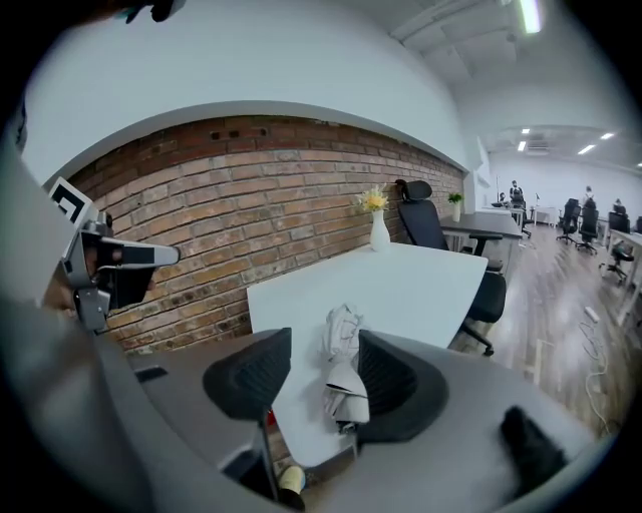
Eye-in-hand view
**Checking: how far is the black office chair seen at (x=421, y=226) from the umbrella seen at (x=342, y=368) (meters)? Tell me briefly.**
My estimate is 0.981 m.

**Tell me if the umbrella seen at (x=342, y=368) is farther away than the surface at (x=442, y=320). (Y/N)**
N

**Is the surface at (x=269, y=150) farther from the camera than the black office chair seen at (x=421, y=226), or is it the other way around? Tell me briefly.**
The farther one is the black office chair seen at (x=421, y=226).

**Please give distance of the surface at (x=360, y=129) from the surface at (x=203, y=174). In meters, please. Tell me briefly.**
Looks like 0.849 m.

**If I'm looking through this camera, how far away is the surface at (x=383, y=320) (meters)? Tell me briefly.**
Close to 0.305 m.

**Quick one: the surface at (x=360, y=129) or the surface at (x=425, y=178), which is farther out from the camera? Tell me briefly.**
It would be the surface at (x=425, y=178).

